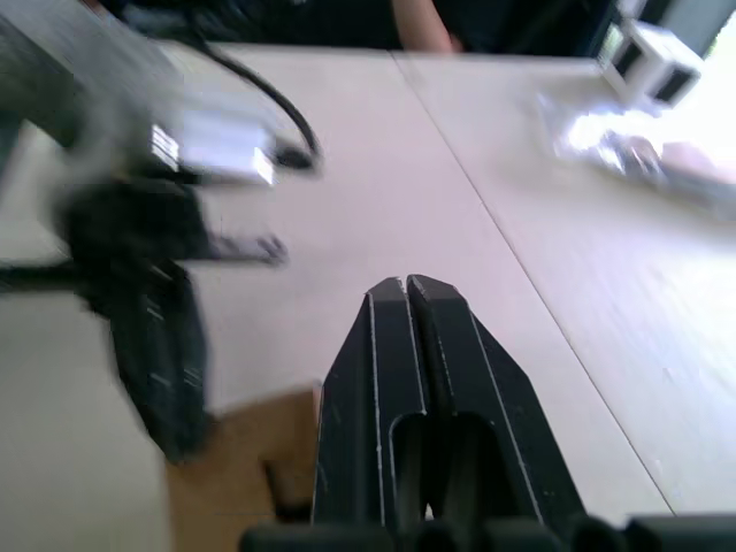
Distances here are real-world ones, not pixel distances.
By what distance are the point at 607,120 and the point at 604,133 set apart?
0.028m

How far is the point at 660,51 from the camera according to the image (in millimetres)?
542

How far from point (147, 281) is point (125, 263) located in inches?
0.40

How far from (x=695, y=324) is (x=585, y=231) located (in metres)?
0.115

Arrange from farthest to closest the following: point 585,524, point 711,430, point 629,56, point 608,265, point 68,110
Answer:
1. point 629,56
2. point 608,265
3. point 711,430
4. point 68,110
5. point 585,524

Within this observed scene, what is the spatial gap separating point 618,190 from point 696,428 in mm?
260

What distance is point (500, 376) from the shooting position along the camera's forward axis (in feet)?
0.213

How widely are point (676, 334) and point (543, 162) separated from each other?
0.225 meters

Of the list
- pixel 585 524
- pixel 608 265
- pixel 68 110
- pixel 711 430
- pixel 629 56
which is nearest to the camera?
pixel 585 524

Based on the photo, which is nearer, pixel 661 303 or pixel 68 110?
pixel 68 110

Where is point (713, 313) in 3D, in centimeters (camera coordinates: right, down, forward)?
(26.7, 3.1, 34.3)

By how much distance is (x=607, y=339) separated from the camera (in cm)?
31.6

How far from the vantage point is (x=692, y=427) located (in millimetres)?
271

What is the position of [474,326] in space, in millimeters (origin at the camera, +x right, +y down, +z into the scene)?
(17, 8, 72)

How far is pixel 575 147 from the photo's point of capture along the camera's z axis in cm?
50.1

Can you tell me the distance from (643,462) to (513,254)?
0.178 m

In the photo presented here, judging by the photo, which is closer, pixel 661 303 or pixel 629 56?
pixel 661 303

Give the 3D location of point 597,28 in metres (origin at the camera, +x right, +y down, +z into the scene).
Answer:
(0.427, -0.456, 0.828)

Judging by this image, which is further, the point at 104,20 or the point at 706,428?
the point at 706,428

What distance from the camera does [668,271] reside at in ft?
1.228

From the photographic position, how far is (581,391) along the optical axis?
284 mm

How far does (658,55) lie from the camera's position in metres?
0.536

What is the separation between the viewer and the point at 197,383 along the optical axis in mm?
150
